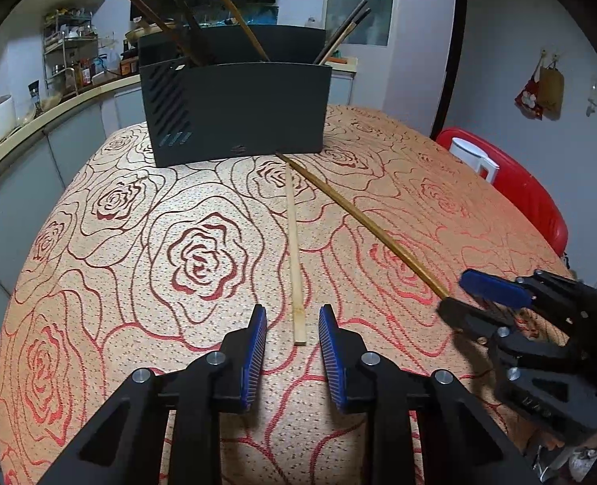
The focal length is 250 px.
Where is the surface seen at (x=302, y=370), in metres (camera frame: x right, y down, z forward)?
(0.002, 0.063, 0.110)

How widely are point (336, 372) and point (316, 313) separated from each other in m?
0.061

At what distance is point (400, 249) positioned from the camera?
0.583 ft

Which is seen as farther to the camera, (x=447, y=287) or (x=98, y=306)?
(x=447, y=287)

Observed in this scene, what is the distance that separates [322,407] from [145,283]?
12.8 cm

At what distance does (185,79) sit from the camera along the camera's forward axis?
0.190 m

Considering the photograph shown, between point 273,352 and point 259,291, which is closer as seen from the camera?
point 273,352

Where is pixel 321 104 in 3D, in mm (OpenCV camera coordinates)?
(27, -160, 251)

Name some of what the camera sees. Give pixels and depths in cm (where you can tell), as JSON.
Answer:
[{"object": "counter", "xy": [52, 108]}, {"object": "pale chopstick", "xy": [295, 264], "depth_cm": 16.0}, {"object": "white jug", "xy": [474, 156], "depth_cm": 57.1}, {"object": "rose-pattern tablecloth", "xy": [131, 268], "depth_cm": 14.3}]

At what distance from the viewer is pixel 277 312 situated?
13.3 centimetres

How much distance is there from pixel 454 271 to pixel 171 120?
12.18 inches

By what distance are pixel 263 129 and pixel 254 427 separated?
27.4cm

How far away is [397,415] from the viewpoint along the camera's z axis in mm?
50

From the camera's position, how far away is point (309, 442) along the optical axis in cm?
8.3

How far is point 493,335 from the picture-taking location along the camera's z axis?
0.095 meters

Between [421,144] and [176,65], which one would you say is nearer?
[176,65]

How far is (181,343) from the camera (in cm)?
11.2

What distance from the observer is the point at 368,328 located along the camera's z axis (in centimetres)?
12.9
